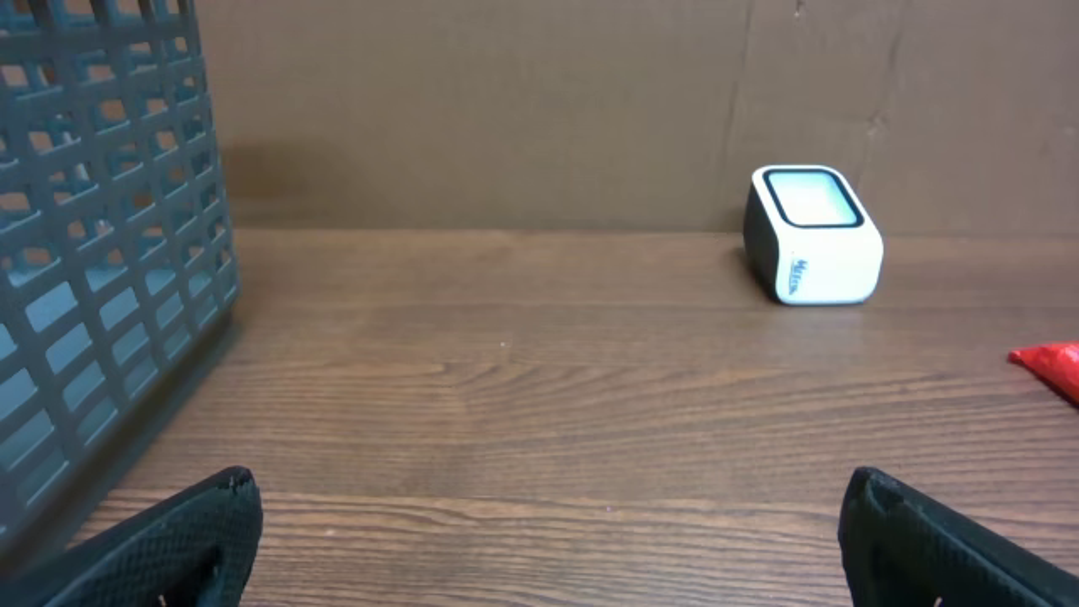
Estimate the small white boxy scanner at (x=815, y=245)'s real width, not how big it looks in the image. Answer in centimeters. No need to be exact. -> The small white boxy scanner at (x=815, y=245): about 11 cm.
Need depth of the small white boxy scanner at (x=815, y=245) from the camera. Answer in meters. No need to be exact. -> Somewhere near 0.45 m.
